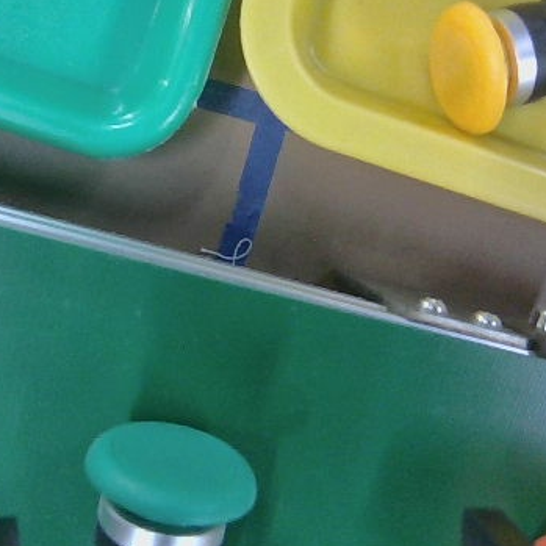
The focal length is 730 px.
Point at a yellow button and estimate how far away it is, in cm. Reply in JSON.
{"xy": [468, 69], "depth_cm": 20.8}
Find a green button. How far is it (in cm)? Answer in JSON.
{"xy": [172, 476], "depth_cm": 16.0}
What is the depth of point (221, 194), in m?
0.240
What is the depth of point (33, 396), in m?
0.177
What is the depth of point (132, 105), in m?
0.213
